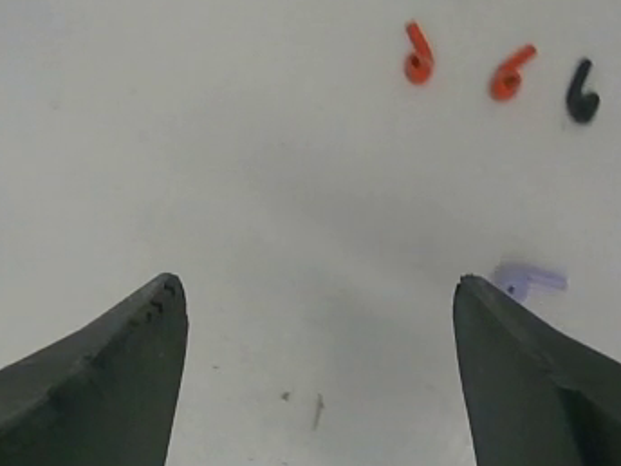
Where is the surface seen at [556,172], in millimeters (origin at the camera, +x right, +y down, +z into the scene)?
(114, -28, 320)

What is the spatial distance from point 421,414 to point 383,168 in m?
0.11

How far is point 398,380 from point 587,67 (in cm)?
16.9

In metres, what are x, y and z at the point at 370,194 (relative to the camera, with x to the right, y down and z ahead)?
(0.029, -0.018, 0.330)

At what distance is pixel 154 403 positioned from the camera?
121 millimetres

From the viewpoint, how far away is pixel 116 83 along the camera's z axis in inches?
13.93

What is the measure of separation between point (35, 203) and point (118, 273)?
0.187 feet

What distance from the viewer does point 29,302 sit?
1.133 feet

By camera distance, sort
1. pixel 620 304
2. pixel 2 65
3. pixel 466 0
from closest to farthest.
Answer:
pixel 620 304 < pixel 466 0 < pixel 2 65

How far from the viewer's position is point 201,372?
33.0 centimetres

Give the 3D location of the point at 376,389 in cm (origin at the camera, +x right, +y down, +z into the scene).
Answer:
(3.0, 7.0, 31.9)

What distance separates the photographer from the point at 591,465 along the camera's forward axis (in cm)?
7.5

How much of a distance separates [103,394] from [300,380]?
0.23 meters

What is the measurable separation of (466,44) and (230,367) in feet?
0.62

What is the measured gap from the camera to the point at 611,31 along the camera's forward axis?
325mm

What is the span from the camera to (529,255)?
317mm

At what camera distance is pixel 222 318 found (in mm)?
332

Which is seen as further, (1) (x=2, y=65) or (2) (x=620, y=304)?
(1) (x=2, y=65)

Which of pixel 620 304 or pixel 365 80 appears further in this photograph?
pixel 365 80

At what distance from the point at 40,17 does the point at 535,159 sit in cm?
26.1

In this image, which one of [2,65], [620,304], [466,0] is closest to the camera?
[620,304]

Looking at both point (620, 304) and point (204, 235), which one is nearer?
point (620, 304)

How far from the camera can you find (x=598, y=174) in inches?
12.51
